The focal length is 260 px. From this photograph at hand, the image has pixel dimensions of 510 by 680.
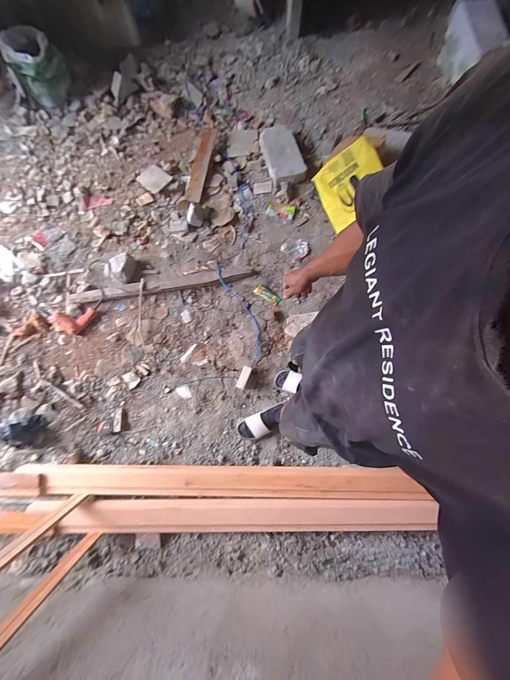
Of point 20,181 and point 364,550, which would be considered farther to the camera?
point 20,181

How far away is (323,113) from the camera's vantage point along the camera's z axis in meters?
1.722

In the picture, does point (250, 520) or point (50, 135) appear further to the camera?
point (50, 135)

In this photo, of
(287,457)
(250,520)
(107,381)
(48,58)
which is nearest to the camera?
(250,520)

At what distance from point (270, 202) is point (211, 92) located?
0.946 meters

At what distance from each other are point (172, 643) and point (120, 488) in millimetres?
561

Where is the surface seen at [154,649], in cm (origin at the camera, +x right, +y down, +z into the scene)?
(-28.2, 87.1, 74.4)

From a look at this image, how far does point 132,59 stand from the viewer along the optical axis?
1.732 metres

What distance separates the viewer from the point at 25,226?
1.504 m

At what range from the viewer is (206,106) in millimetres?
1758

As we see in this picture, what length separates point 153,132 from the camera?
169.6 cm

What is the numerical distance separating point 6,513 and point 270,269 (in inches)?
64.44

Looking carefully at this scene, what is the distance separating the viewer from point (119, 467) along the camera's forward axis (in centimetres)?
116.0

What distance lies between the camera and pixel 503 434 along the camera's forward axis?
0.175 meters

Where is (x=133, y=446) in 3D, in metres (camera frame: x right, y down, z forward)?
(-0.572, 0.501, 1.242)

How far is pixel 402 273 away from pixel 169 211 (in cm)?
164.0

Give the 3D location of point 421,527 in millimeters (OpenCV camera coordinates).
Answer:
(682, 765, 1080)

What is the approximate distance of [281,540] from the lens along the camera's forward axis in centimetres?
109.8

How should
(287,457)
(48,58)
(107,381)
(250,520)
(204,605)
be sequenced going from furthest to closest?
(48,58) → (107,381) → (287,457) → (250,520) → (204,605)

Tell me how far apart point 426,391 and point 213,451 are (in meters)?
1.171

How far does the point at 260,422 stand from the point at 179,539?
0.584m

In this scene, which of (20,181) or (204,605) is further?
(20,181)

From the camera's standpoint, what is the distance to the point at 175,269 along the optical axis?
4.853ft
